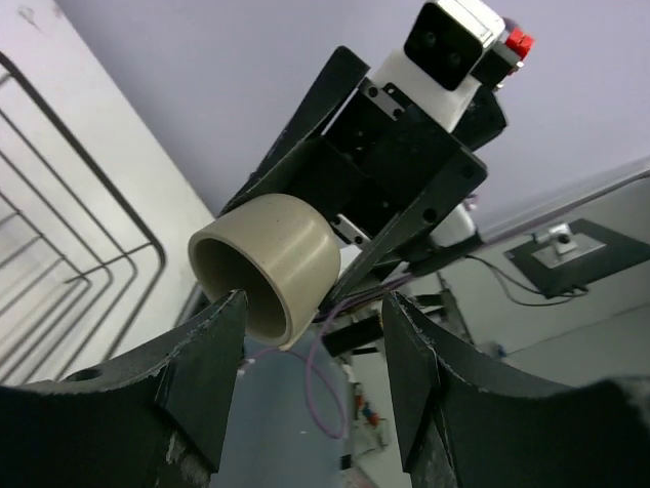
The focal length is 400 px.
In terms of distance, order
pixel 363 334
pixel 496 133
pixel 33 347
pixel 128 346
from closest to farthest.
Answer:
1. pixel 496 133
2. pixel 33 347
3. pixel 128 346
4. pixel 363 334

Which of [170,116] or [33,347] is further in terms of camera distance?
[170,116]

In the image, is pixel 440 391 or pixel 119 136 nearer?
pixel 440 391

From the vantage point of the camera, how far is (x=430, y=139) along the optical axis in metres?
0.234

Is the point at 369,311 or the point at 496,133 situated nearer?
the point at 496,133

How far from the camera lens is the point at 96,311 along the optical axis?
0.473 metres

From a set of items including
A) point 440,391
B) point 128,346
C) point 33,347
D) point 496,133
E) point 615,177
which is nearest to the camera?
point 440,391

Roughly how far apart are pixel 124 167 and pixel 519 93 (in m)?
0.708

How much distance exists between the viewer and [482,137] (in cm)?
30.8

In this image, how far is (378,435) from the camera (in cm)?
262.8

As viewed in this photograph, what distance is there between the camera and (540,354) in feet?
9.643

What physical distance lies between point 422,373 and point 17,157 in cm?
54.7

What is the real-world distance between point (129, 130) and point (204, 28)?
221 mm

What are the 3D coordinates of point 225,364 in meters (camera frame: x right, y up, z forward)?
(-0.031, -0.038, 0.125)

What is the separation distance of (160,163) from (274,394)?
47.7cm

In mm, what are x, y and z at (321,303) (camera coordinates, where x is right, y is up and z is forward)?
(-2, -30, 201)

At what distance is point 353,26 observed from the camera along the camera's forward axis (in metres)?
0.692

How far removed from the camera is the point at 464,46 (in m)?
0.210

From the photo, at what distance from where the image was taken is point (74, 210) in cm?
50.5

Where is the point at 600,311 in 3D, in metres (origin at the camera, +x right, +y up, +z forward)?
(2.025, -0.494, 2.865)

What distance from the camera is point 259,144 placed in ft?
2.616

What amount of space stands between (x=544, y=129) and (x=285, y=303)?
79.2 centimetres

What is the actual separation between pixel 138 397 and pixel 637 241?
3.096 ft
